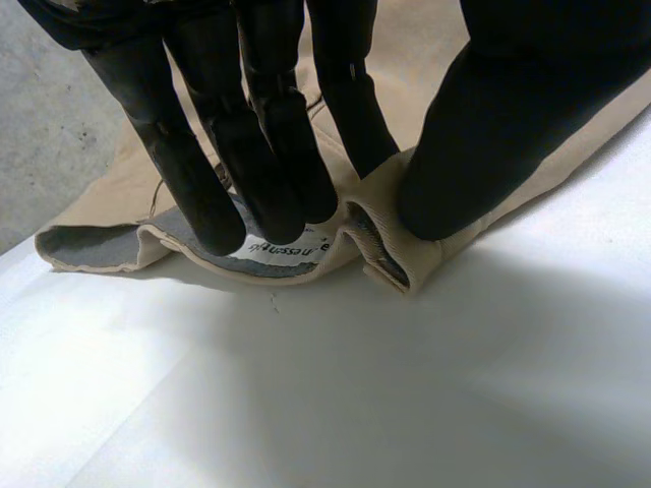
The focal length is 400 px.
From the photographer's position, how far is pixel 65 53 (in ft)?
1.91

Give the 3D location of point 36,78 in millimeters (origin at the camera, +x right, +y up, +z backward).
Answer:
(-407, 236, -554)

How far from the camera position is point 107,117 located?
2.051 ft

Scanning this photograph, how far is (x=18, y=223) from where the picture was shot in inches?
21.36

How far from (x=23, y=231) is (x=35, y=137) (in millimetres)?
132

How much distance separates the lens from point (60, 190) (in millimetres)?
579

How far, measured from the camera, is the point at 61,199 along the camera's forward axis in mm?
580

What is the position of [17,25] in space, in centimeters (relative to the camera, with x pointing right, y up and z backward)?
(-41.8, 30.1, -53.8)

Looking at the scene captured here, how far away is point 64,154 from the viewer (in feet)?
1.91

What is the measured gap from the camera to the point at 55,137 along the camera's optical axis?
0.57 metres

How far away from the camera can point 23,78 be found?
544 millimetres

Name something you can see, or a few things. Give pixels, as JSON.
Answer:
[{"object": "white label", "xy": [280, 251]}, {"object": "waistband", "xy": [392, 249]}]
